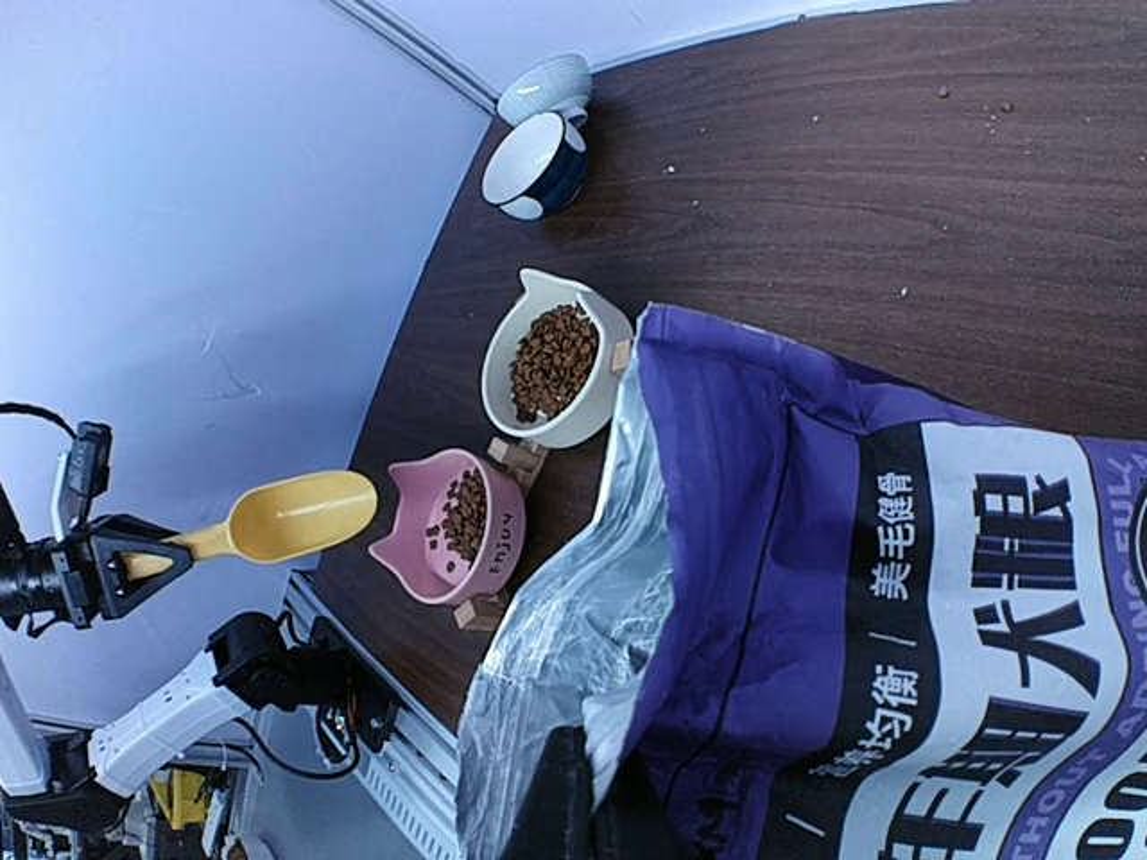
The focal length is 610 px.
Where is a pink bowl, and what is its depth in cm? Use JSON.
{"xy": [420, 565], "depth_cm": 50.7}
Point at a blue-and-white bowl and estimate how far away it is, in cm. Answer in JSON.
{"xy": [534, 171], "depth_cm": 53.0}
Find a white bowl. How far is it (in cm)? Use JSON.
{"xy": [560, 85], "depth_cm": 55.9}
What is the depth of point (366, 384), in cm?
77.2
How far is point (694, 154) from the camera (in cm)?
49.2
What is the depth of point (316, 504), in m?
0.440
